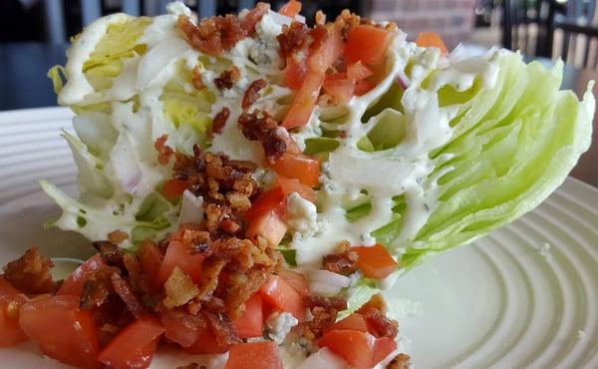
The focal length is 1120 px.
I need to know if the sliced onion at (126, 165) is closer than 100mm to the camera.
A: Yes
B: No
B
Tell me the distance from the viewpoint to the crumbled bacon piece at (265, 133).
A: 192mm
B: 291mm
B
Estimate how far from the lens the diced tomato at (304, 101) is.
A: 151mm
B: 580mm
C: 296mm
D: 1140mm
C
Tell me if the spot at pixel (238, 71) is beyond 400mm from the camera.
A: No
B: Yes
A
Estimate how far from the lens the spot at pixel (520, 112) is.
A: 312mm
B: 126mm
C: 80mm
D: 199mm
A
